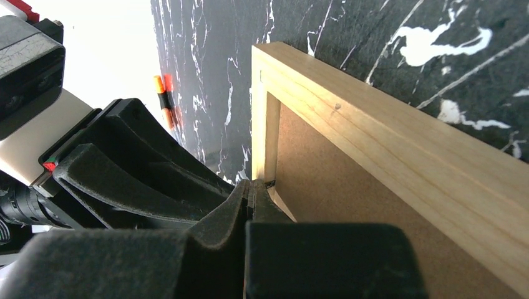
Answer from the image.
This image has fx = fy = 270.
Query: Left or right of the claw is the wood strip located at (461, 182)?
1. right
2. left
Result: 1
